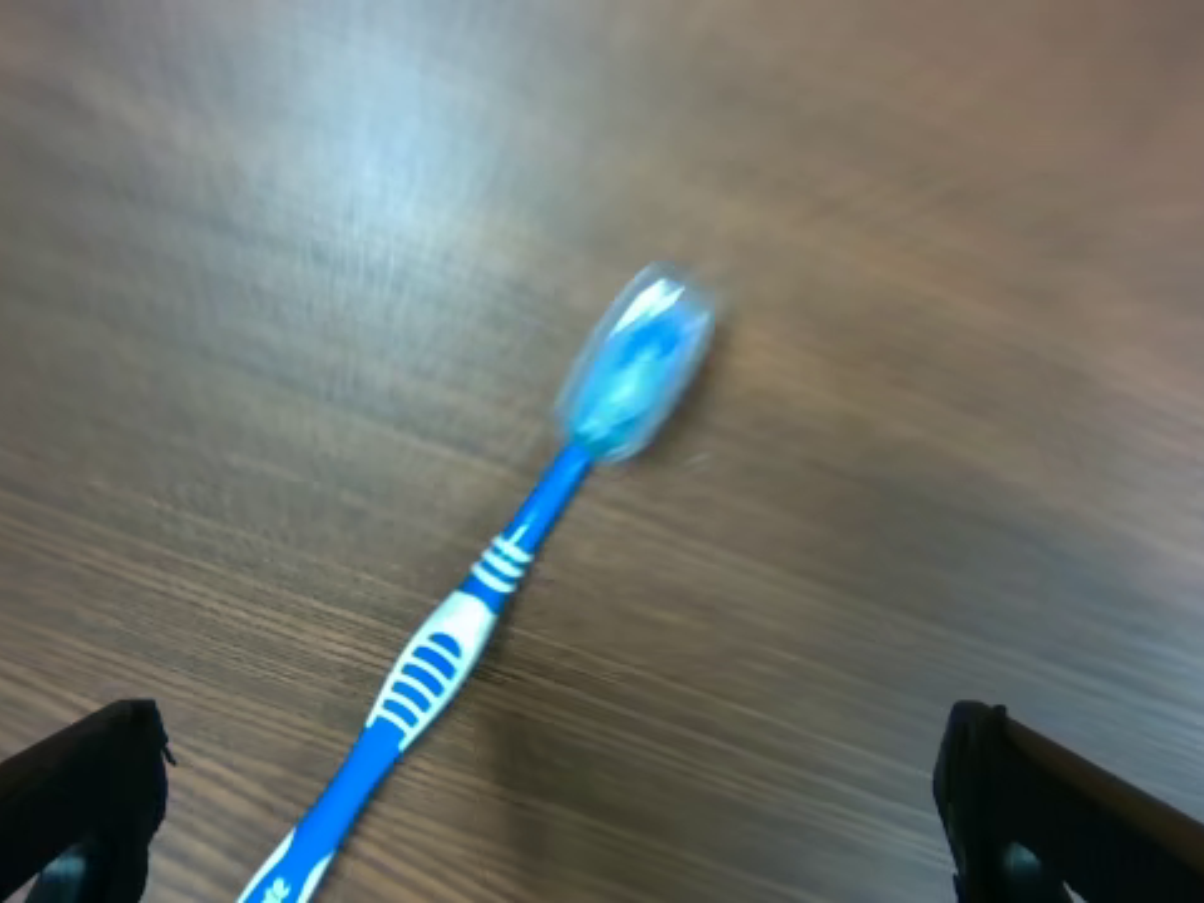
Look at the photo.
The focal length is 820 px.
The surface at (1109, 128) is 0.0 cm above the table.
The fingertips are 8.0 cm off the table.
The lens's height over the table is 16.9 cm.
